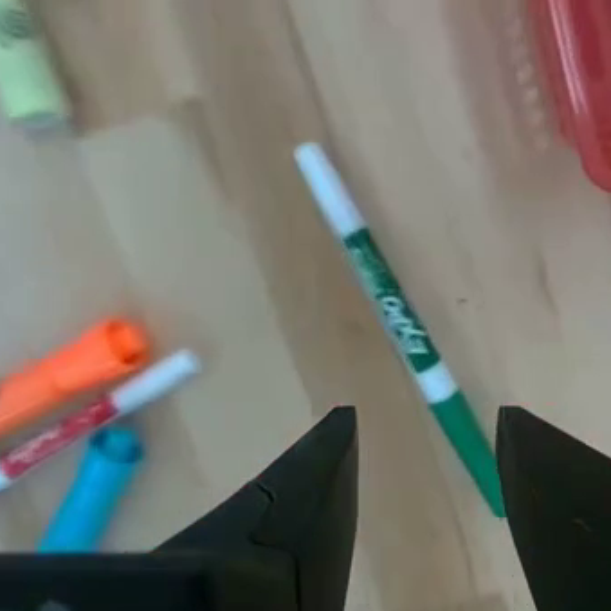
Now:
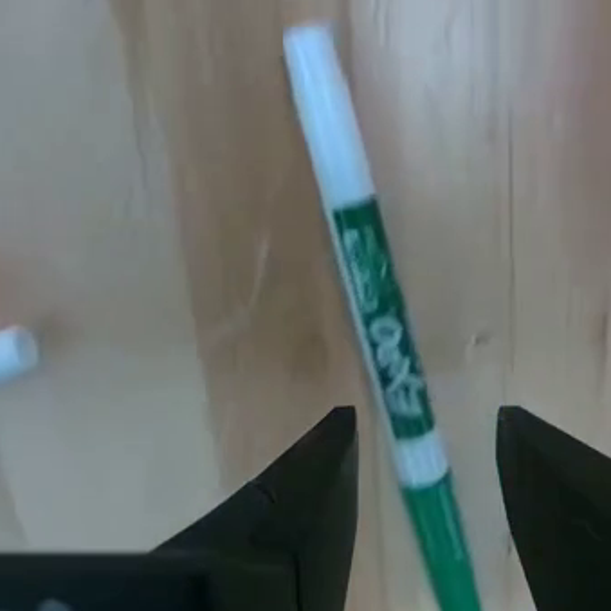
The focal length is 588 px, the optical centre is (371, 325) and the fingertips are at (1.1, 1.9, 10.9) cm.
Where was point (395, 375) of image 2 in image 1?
[404, 330]
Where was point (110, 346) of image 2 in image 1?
[238, 349]
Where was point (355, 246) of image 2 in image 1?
[359, 257]
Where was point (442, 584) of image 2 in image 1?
[473, 469]
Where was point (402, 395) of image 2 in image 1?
[412, 342]
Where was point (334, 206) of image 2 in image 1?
[342, 237]
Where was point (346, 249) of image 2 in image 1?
[354, 260]
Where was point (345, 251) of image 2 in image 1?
[353, 261]
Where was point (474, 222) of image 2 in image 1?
[434, 226]
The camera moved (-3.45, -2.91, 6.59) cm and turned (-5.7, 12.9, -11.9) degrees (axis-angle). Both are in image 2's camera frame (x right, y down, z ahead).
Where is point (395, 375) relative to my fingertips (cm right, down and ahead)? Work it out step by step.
In image 1: (404, 330)
Lens distortion: small
With the camera's turn undone = (404, 330) rotated by (5.7, -12.9, 11.9) degrees = (276, 264)
Disparity in x = 276 - 395 = -119 px
Pixels from centre = 276 - 371 = -95 px
Depth = (focal length × move right - pixels from centre × move ahead) / disparity = (588 × (-3.45) - (-95) × 6.59) / (-119) = (-2028.6 - (-626.05)) / (-119) = -1402.55 / (-119) = 11.8 cm
Right of the camera = (x - centre x) × depth / focal length = (395 - 371) × 11.8 / 588 = 0.5 cm
Down from the camera = (y - centre y) × depth / focal length = (375 - 325) × 11.8 / 588 = 1.0 cm
Offset = (right, down, depth) - fingertips = (0.5, 1.0, 11.8) - (1.1, 1.9, 10.9) = (-0.6, -0.9, 0.9) cm
Would the fingertips close on that exact spot? maybe
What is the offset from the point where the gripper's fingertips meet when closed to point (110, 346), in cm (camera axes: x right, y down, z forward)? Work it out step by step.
In image 1: (238, 349)
Lens distortion: small
With the camera's turn undone = (238, 349) rotated by (5.7, -12.9, 11.9) degrees = (93, 245)
Disparity in y = 245 - 346 = -101 px
Pixels from centre = 245 - 325 = -80 px
Depth = (focal length × move down - pixels from centre × move ahead) / disparity = (588 × (-2.91) - (-80) × 6.59) / (-101) = (-1711.08 - (-527.2)) / (-101) = -1183.88 / (-101) = 11.7 cm
Right of the camera = (x - centre x) × depth / focal length = (110 - 371) × 11.7 / 588 = -5.2 cm
Down from the camera = (y - centre y) × depth / focal length = (346 - 325) × 11.7 / 588 = 0.4 cm
Offset = (right, down, depth) - fingertips = (-5.2, 0.4, 11.7) - (1.1, 1.9, 10.9) = (-6.3, -1.5, 0.8) cm
Would the fingertips close on that exact spot? no
